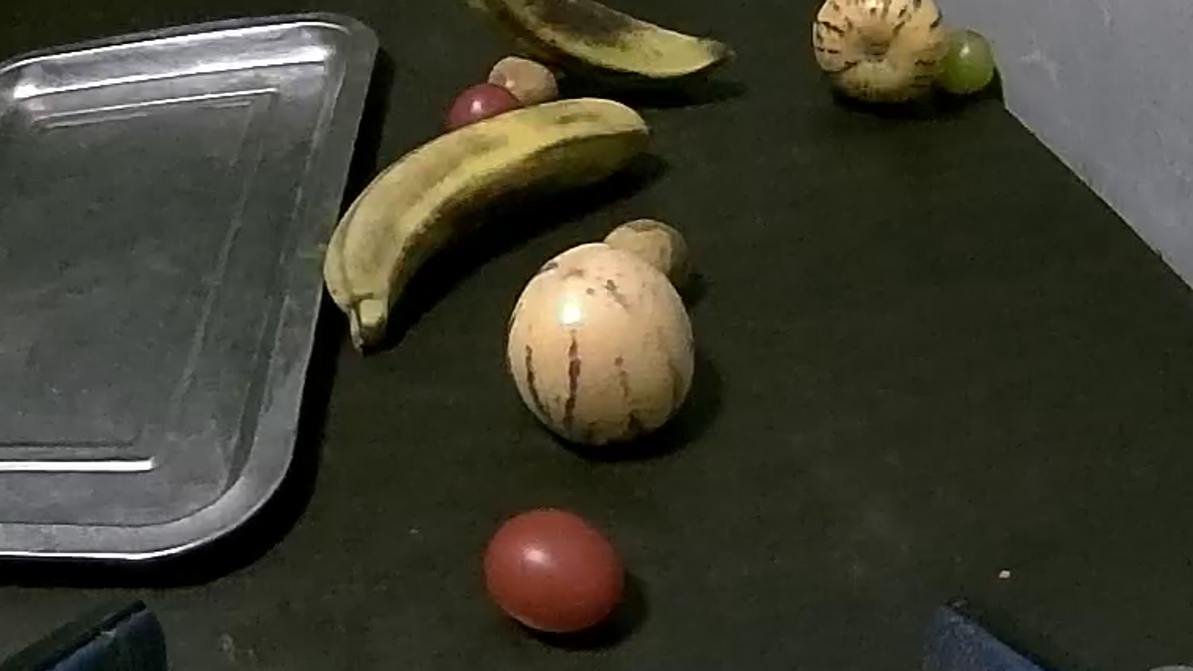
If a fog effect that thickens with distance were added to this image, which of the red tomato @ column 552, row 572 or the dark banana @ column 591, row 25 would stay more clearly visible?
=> the red tomato
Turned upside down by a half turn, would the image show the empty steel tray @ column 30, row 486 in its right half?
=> yes
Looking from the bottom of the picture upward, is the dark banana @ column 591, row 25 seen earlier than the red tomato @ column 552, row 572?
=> no
